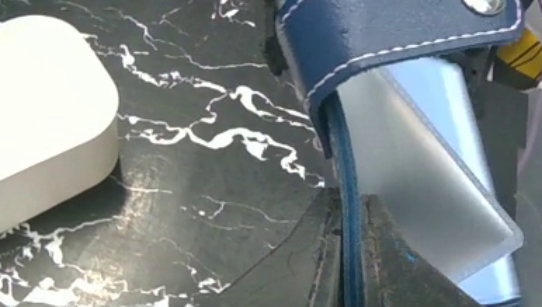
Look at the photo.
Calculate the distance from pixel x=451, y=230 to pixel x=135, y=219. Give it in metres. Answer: The distance is about 0.350 m.
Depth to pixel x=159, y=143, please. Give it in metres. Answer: It's about 0.489 m away.
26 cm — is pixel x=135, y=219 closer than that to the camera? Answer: No.
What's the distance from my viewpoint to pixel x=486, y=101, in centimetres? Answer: 55.7 cm.
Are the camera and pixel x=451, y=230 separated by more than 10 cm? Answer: Yes.
